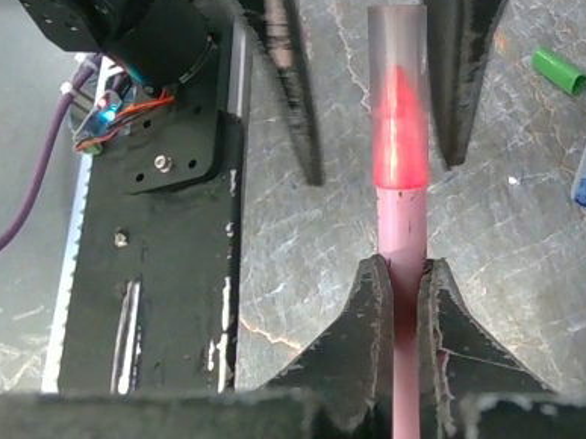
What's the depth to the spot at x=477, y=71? about 13.2 cm
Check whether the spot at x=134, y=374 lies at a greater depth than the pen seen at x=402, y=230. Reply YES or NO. YES
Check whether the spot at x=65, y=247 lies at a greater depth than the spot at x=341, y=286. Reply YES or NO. YES
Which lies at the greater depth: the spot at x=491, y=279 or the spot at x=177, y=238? the spot at x=177, y=238
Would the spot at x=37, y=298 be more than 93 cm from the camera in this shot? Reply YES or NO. NO
